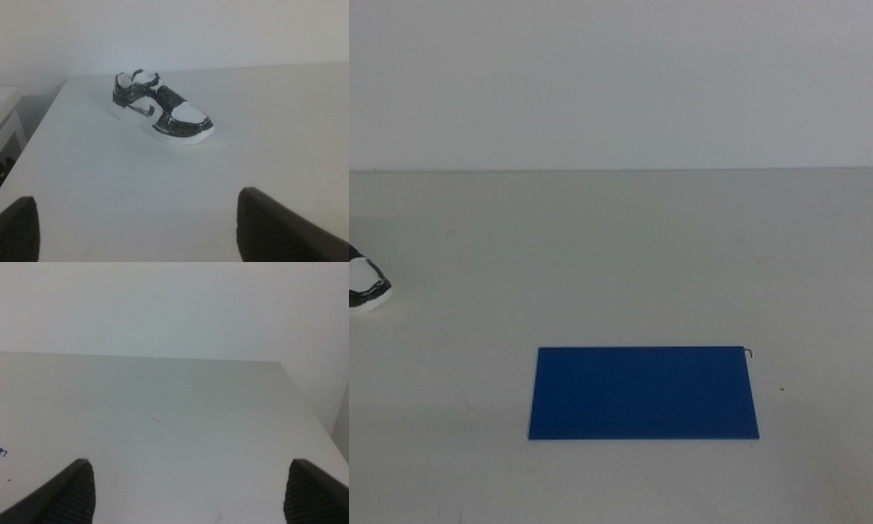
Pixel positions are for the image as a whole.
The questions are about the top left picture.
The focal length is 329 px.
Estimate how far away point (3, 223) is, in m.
0.09
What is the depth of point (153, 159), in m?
0.40
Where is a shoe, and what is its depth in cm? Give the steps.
Position in the image: (161, 108)
Endpoints: (149, 132), (171, 89)
Size in the image = √((171 - 149)² + (132 - 89)²) = 48 px
Real size ≈ 6.3 cm
Depth = focal length · real size / size in the image = 329 · 6.3 / 48 = 43.2 cm
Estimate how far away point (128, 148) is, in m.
0.43
